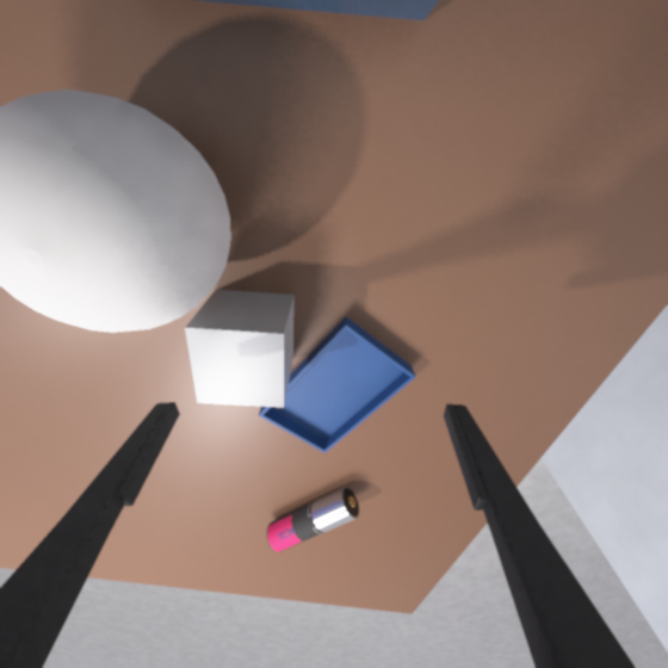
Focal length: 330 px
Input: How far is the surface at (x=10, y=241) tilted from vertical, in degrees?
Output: approximately 80°
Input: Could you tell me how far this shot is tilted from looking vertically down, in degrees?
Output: approximately 30°
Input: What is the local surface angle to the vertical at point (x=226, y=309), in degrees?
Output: approximately 0°
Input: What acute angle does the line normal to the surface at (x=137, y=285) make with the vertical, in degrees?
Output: approximately 37°
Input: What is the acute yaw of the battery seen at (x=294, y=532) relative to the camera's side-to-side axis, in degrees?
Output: approximately 38°
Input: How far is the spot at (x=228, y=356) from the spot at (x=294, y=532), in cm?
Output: approximately 16.4 cm
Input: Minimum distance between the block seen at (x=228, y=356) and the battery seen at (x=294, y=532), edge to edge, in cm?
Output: approximately 10.7 cm
